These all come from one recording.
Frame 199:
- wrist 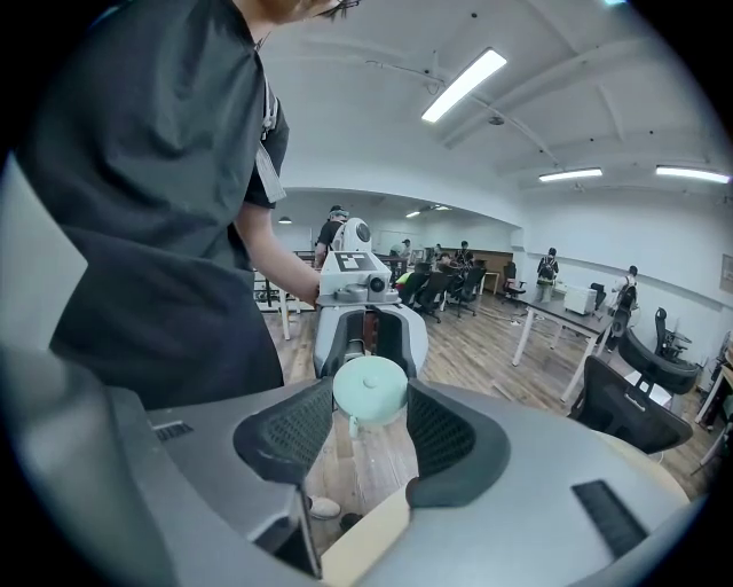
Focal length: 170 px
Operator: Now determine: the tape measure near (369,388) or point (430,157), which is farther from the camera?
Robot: point (430,157)
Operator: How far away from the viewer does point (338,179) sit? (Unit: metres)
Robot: 2.50
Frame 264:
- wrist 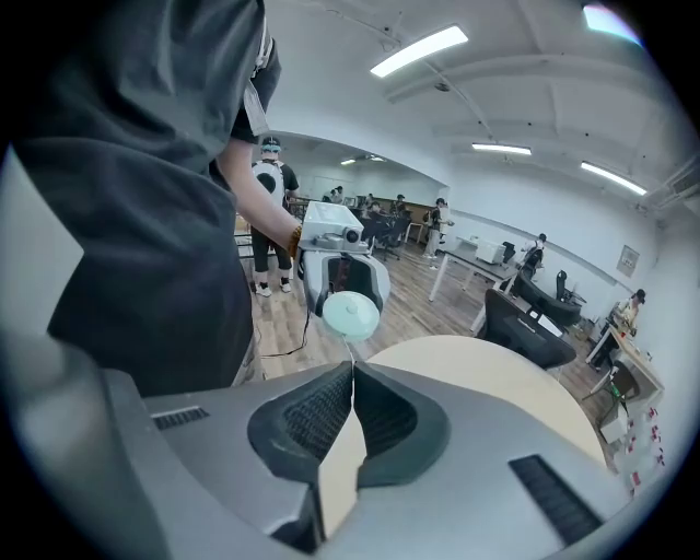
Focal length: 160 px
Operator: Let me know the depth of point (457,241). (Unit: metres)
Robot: 4.37
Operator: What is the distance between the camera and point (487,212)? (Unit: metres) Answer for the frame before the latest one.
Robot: 3.21
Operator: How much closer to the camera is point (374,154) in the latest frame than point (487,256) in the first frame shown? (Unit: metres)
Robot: 2.09
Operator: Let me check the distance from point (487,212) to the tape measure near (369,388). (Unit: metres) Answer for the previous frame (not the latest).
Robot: 4.48
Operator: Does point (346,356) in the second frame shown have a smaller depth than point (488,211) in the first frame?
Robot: yes
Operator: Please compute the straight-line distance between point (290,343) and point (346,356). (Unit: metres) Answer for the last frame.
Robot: 0.49
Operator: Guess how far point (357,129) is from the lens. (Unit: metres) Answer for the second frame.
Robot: 2.38
